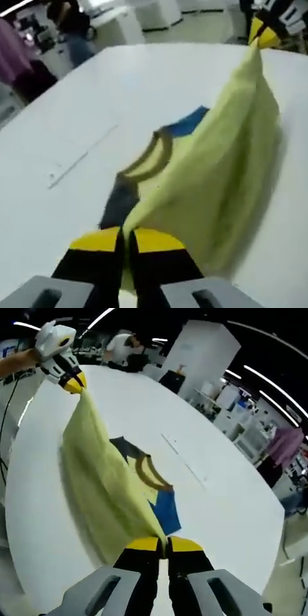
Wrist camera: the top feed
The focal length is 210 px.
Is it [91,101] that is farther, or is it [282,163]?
[91,101]

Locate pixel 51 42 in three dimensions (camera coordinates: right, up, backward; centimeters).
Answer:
(-128.9, 144.0, -215.8)

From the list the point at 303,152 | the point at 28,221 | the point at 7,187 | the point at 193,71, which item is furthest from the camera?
the point at 193,71

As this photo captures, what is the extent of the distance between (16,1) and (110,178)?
6.26 metres

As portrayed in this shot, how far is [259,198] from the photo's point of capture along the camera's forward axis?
0.910 ft

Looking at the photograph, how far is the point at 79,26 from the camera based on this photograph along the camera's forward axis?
1766 millimetres

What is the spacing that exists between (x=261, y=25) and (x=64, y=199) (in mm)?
472

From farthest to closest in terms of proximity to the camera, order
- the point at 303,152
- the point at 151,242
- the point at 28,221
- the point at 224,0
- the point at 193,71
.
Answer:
the point at 224,0 > the point at 193,71 > the point at 28,221 > the point at 303,152 > the point at 151,242

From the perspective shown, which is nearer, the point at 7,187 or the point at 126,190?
the point at 126,190

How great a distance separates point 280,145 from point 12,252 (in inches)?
21.67

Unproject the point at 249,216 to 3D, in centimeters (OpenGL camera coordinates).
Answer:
(13.6, -8.9, -26.4)

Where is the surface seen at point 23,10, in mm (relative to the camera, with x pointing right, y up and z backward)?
(-3424, 3938, -3816)

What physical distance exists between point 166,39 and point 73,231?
146.01 inches

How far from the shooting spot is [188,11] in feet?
13.54

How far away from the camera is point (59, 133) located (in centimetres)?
55.9

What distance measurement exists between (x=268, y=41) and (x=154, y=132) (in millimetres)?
288

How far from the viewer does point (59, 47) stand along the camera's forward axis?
1990mm

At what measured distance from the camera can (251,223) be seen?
0.26 meters

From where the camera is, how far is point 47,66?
193.8 centimetres

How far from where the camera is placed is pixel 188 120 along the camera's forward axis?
43.1 centimetres

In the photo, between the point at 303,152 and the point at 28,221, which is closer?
the point at 303,152

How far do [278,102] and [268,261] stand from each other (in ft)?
1.10

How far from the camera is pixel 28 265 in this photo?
0.946ft
